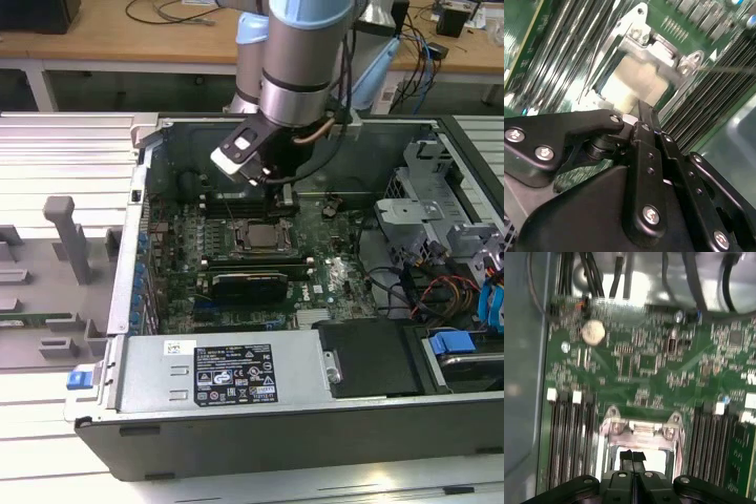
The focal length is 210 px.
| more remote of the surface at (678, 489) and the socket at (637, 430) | the socket at (637, 430) |
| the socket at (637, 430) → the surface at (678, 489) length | 3 inches |
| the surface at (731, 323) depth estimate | 7 inches |
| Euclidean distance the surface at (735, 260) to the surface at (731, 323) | 2 inches |
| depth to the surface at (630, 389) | 7 inches |
